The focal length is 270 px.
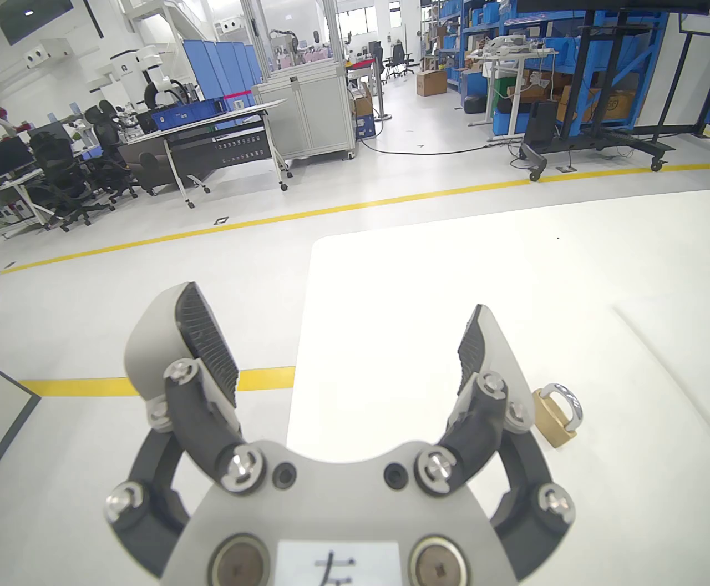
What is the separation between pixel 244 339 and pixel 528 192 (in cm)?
210.3

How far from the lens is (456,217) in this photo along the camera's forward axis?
1.767m

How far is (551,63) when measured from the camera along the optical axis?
7.340ft

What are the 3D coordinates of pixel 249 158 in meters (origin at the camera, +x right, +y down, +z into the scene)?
(-0.969, -1.362, 2.653)

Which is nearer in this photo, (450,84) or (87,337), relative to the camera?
(87,337)

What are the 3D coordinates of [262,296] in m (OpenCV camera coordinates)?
(-0.484, 0.018, 1.555)

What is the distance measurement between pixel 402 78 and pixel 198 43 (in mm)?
4532

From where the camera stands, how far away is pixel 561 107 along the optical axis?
7.259 ft

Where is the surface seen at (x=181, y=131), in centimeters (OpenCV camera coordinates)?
(-151.7, -149.3, 235.4)

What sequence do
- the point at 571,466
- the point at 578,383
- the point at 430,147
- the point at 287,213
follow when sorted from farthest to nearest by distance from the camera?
the point at 430,147 → the point at 287,213 → the point at 578,383 → the point at 571,466

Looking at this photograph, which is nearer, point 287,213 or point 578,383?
point 578,383

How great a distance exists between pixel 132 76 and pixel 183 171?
4.924 ft

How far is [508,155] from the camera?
2.372 metres

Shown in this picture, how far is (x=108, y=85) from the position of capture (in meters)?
3.067

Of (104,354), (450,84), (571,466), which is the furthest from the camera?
(450,84)

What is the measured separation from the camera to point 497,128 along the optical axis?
2733 mm

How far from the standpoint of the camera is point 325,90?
2592mm

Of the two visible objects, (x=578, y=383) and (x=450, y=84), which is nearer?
(x=578, y=383)

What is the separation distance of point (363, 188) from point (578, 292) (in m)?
2.223

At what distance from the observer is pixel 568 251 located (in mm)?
393

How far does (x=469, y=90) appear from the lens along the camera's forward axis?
378.7 cm

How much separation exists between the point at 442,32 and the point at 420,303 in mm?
7679

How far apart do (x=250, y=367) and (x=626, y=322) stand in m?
1.233
